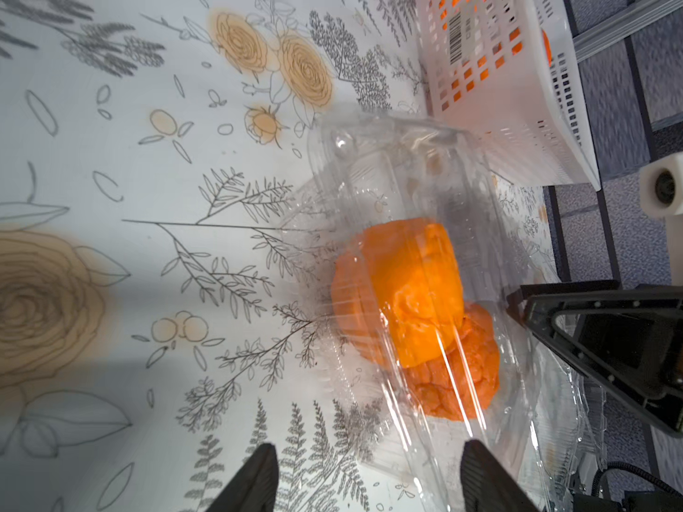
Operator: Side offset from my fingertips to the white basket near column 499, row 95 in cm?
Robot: Right: 9.9 centimetres.
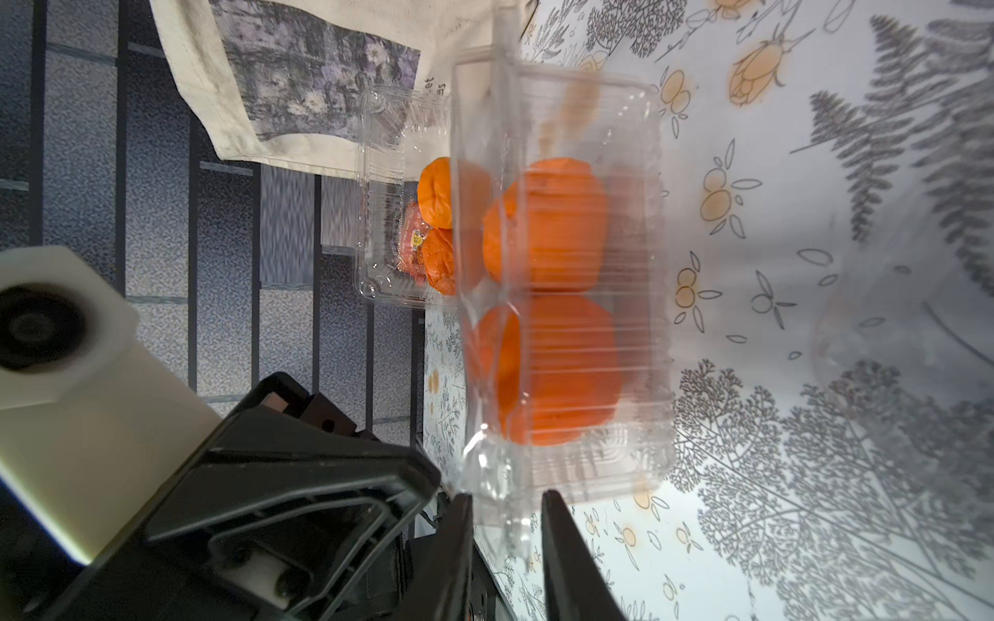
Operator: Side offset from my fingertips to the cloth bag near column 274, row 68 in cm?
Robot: Left: 22.2 centimetres.
